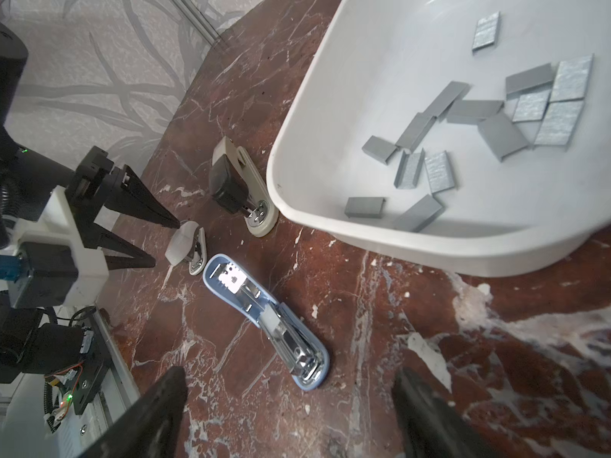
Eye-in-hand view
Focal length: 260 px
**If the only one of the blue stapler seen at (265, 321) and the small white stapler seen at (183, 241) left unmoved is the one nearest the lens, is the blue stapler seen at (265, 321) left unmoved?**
yes

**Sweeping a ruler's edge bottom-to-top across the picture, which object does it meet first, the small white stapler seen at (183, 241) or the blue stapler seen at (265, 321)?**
the blue stapler

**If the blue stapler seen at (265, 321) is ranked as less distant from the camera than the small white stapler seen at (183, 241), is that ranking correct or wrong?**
correct

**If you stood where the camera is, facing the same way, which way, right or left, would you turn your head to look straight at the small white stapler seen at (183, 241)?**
left

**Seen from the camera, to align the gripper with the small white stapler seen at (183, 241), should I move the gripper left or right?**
left

